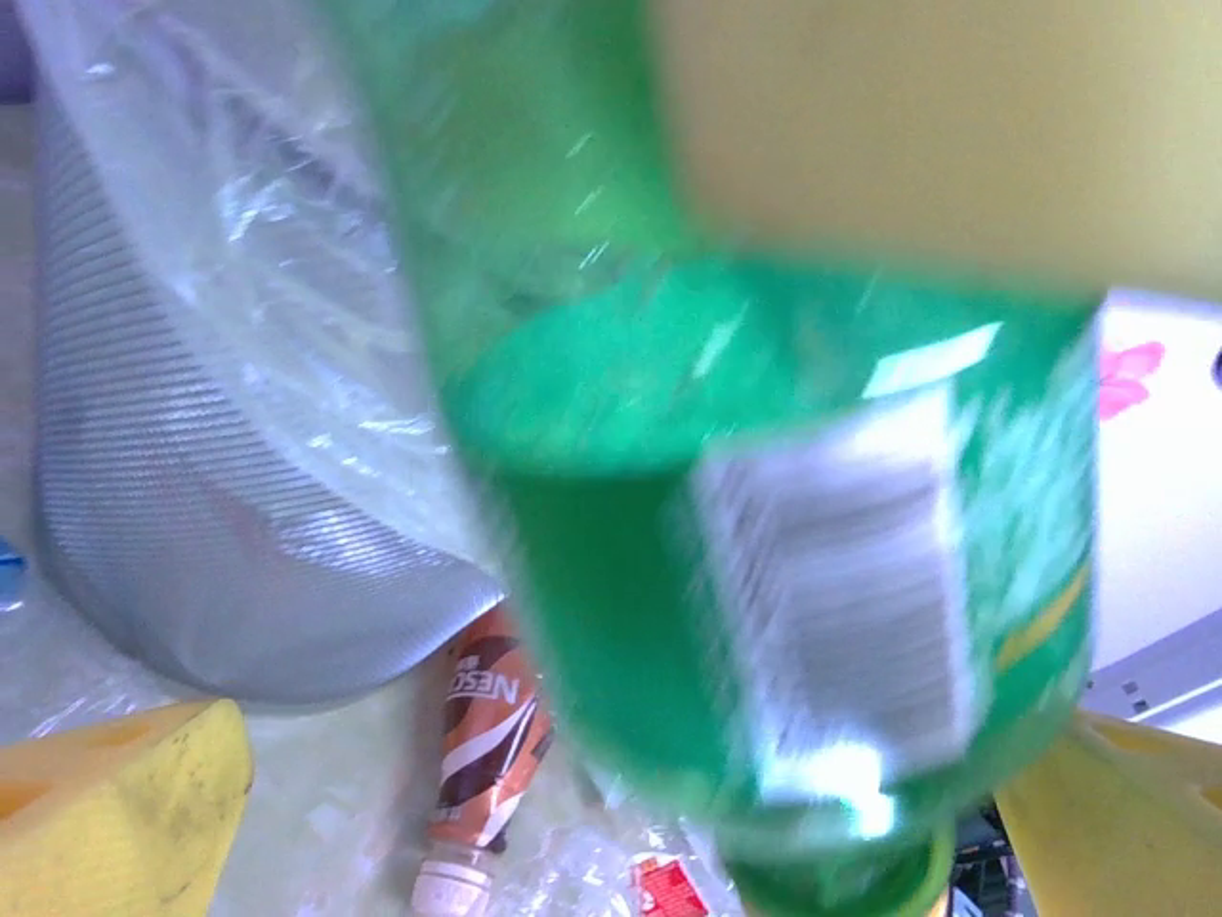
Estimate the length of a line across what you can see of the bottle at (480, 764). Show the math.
Actual span ≈ 4.3 cm
Opposite edges: (443, 758), (533, 773)
Apparent span = √((533 − 443)² + (773 − 758)²) = 91 px
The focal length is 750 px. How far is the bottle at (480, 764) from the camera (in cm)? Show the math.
Depth = focal length × actual span ÷ apparent span = 750 × 4.3 ÷ 91 = 35.4 cm
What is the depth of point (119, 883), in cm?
7.2
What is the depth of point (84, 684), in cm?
30.6
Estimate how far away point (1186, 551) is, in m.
0.675
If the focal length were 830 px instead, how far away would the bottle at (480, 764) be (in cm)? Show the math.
Depth = focal length × actual span ÷ apparent span = 830 × 4.3 ÷ 91 = 39.2 cm
